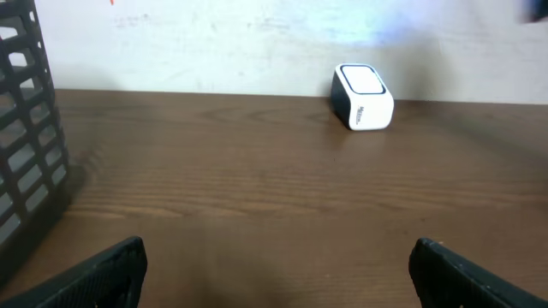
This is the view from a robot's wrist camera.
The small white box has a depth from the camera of 48.8 cm.
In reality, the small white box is 12.5 cm wide.
